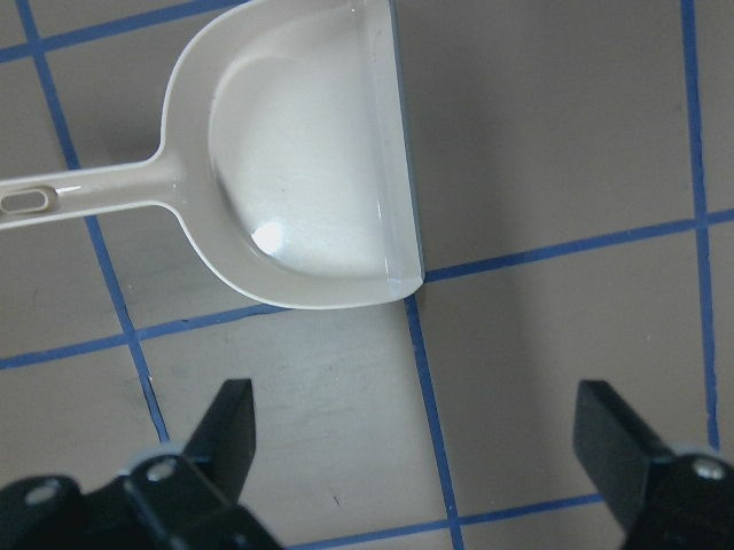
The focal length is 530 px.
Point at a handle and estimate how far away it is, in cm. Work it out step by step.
Location: (34, 199)
Edges: (86, 170), (92, 213)
Size in the image = √((92 - 86)² + (213 - 170)²) = 43 px
Physical size ≈ 3.1 cm
Distance from the camera = focal length · physical size / size in the image = 530 · 3.1 / 43 = 38.2 cm
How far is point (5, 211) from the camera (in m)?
0.36
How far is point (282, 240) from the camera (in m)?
0.43
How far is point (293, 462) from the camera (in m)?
0.46
